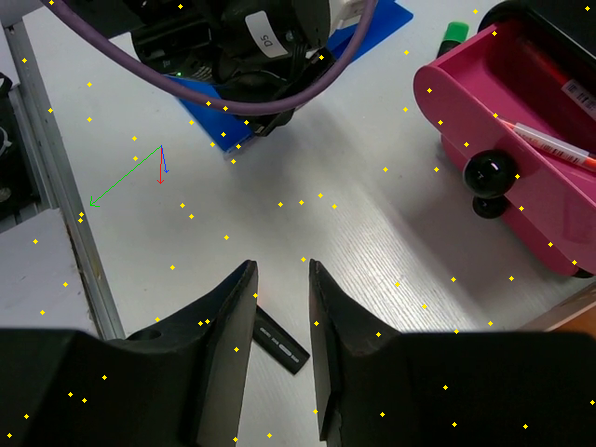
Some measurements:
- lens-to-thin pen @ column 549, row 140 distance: 24.4 cm
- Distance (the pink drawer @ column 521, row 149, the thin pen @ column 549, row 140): 5.1 cm
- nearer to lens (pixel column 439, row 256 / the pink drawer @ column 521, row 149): the pink drawer @ column 521, row 149
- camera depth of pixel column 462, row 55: 25.9 cm
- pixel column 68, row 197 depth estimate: 45.6 cm
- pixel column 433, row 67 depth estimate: 24.3 cm
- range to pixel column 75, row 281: 40.6 cm
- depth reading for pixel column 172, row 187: 43.9 cm
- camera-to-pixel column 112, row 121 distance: 49.1 cm
